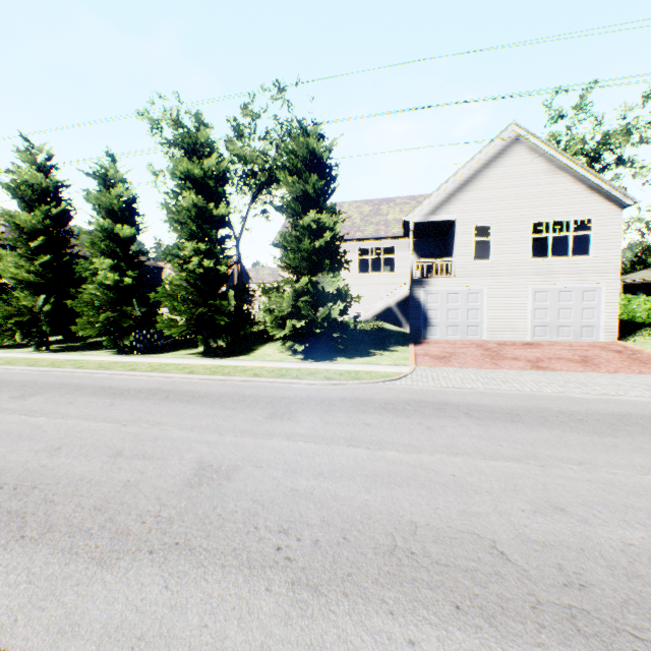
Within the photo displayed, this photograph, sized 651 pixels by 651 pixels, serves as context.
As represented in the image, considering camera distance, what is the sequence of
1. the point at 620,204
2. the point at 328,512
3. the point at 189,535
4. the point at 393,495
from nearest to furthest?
the point at 189,535
the point at 328,512
the point at 393,495
the point at 620,204

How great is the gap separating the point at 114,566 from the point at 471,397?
8.30 metres

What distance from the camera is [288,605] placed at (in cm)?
281

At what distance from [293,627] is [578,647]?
2.17 meters

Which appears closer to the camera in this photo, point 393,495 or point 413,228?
point 393,495

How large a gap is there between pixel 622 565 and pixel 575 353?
1415 cm

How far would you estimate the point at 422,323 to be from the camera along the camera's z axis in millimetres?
18812

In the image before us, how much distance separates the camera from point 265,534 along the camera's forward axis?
3.69 meters

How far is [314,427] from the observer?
6.83 meters

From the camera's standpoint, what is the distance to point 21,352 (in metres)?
18.3

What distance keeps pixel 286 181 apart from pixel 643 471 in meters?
13.9

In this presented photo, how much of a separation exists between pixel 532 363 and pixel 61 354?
22903mm

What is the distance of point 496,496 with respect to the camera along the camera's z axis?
4.33m

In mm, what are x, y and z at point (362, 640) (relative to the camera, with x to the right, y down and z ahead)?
(287, 2437, 2520)

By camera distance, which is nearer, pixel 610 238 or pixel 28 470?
pixel 28 470

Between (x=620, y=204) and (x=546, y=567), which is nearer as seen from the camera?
(x=546, y=567)

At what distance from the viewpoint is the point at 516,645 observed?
2.47 m

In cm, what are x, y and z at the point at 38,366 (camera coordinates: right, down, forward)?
(-1219, 175, 1381)

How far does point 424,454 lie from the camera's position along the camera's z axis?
557 cm

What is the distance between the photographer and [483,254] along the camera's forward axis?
25.5 metres

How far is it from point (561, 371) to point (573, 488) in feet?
30.3

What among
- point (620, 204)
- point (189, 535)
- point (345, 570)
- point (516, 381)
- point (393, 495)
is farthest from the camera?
point (620, 204)

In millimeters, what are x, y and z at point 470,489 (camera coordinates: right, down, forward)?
(2006, 2273, 4504)
